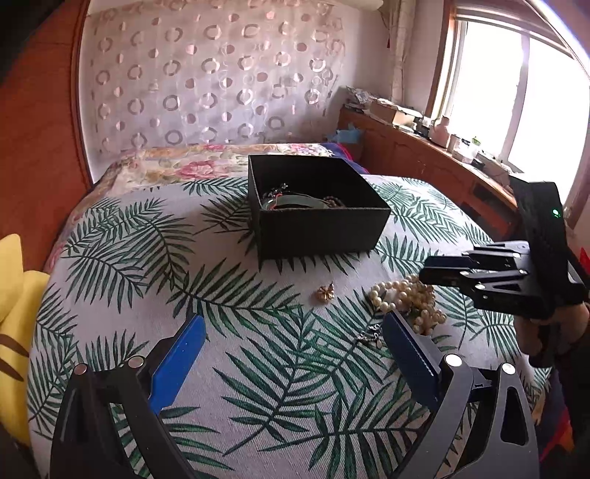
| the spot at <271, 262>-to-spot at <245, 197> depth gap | 0.08m |
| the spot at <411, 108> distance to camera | 1.59m |
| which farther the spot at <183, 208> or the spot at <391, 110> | the spot at <391, 110> |
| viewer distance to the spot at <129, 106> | 1.22m |
